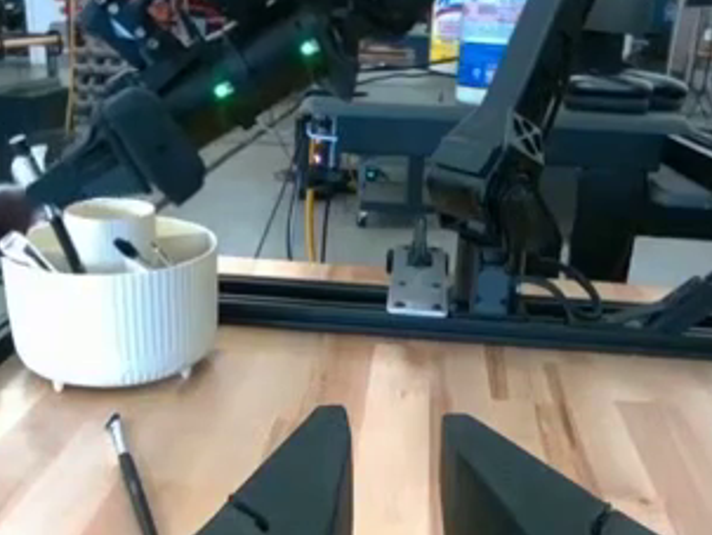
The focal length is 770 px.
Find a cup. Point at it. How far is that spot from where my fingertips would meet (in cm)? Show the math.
Where the fingertips would meet: pixel (405, 444), depth ≈ 11.0 cm
Cup: pixel (104, 220), depth ≈ 50.5 cm
Forward = object depth − fingertip depth = 50.5 − 11.0 = 39.5 cm
Right of the fingertips ≈ -16.2 cm
Down from the fingertips ≈ -7.9 cm
Total distance = √(forward² + right² + down²) = √(39.5² + (-16.2)² + (-7.9)²) = 43.4 cm
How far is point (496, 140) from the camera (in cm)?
56.9
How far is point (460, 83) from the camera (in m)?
0.896
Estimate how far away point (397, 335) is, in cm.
62.8
